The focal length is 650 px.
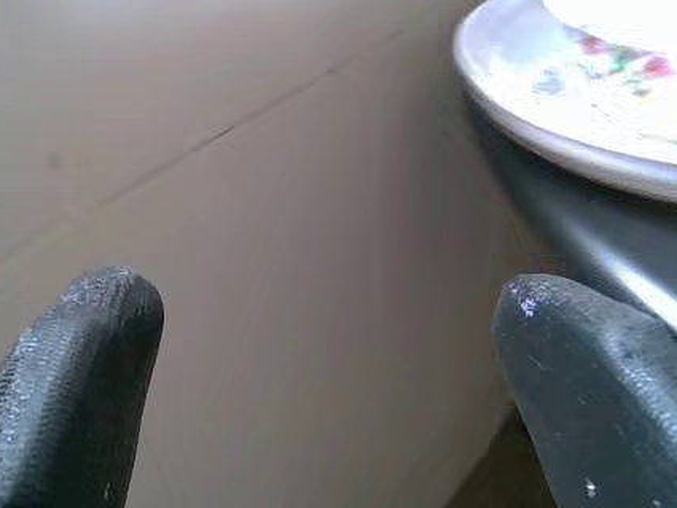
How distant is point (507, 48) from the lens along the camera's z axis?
318 mm

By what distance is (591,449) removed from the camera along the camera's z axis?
0.254 ft

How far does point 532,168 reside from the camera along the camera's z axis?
27.2cm

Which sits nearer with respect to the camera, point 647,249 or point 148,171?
point 647,249

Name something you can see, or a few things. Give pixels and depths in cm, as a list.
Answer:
- plate [622, 86]: 29.7 cm

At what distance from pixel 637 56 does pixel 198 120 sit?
0.686ft

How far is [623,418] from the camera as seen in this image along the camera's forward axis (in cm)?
7.2

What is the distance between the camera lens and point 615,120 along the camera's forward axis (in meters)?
0.263

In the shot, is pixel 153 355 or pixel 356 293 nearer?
pixel 153 355

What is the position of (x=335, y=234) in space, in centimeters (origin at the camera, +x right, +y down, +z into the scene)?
(-0.3, -1.3, 43.3)

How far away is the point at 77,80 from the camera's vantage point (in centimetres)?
24.0

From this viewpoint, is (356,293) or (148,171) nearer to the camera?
(148,171)

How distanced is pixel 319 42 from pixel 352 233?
14.3 cm

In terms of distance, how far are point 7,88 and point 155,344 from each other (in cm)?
16.8

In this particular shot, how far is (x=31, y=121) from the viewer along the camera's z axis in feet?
0.757

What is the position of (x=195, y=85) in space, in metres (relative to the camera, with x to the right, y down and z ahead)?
(-0.065, -0.077, 0.290)

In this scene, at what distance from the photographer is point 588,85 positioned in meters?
0.302

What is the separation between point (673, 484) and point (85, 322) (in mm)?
66
